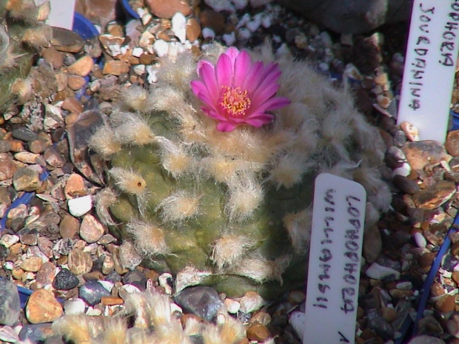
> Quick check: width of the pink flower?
1.1 in.
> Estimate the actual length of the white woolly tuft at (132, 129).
0.6 in.
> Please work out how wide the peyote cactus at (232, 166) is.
3.1 in.
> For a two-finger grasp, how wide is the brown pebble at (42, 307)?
0.4 in.
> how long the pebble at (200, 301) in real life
0.5 in.
